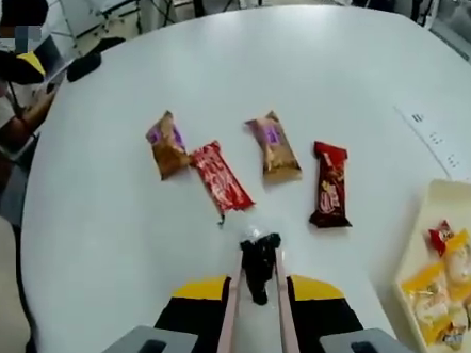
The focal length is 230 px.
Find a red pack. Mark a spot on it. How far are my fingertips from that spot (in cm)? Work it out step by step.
Where the fingertips would meet: at (277, 264), depth ~ 12.8 cm
Red pack: at (229, 196), depth ~ 19.3 cm
Ahead = object depth - fingertip depth = 19.3 - 12.8 = 6.5 cm
Right of the fingertips ~ -3.6 cm
Down from the fingertips ~ -3.4 cm
Distance = sqrt(ahead**2 + right**2 + down**2) = sqrt(6.5**2 + (-3.6)**2 + (-3.4)**2) = 8.2 cm
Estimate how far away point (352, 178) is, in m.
0.216
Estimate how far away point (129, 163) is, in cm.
22.7
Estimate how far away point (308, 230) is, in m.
0.189
